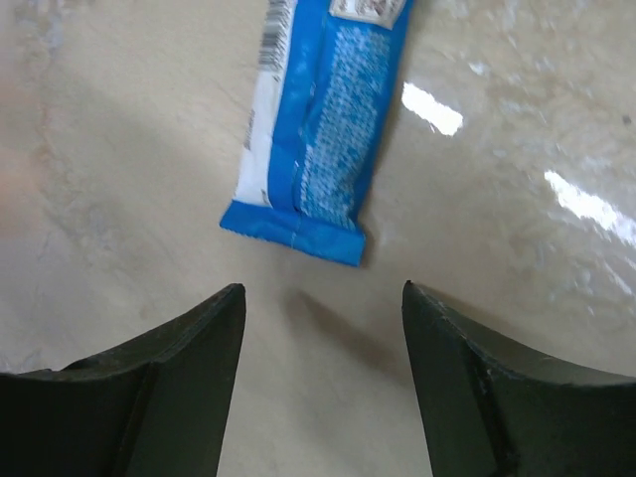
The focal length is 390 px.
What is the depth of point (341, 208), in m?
0.146
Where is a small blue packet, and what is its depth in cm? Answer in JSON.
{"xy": [330, 52], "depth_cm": 13.2}
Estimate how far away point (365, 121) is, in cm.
13.9
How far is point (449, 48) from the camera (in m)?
0.137
